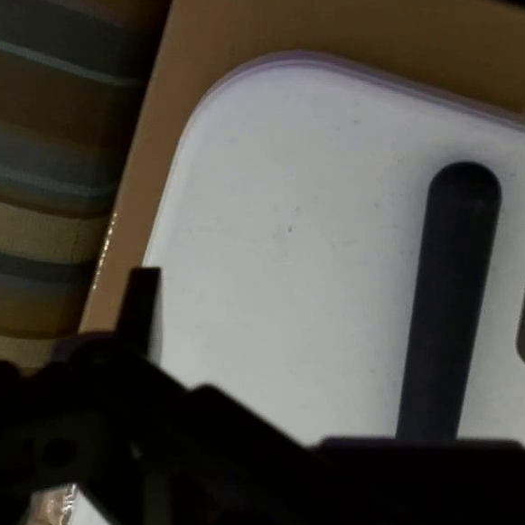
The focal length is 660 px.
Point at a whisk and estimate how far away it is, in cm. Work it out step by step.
Location: (449, 301)
Endpoints: (413, 297), (481, 308)
Apparent span = √((481 − 413)² + (308 − 297)²) = 69 px
Physical span ≈ 2.4 cm
Distance = focal length × physical span / apparent span = 660 × 2.4 / 69 = 23.0 cm
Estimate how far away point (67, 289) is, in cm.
36.2
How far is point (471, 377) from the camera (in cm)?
26.7
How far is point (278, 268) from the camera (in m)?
0.265
